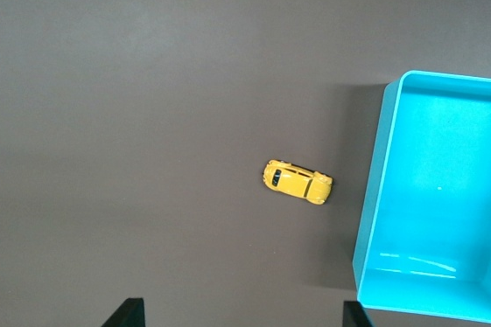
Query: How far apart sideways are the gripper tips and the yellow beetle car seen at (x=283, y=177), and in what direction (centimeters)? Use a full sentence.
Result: Compared with the fingertips, the yellow beetle car seen at (x=283, y=177) sits off to the side by 3.5 cm to the right.
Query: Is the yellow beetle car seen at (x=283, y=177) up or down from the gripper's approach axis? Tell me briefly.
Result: Move up.
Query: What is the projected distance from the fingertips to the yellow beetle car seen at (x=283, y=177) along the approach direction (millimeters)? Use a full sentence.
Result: Counting only the direction the gripper points, the yellow beetle car seen at (x=283, y=177) is ahead of the jaw tips by 346 mm.
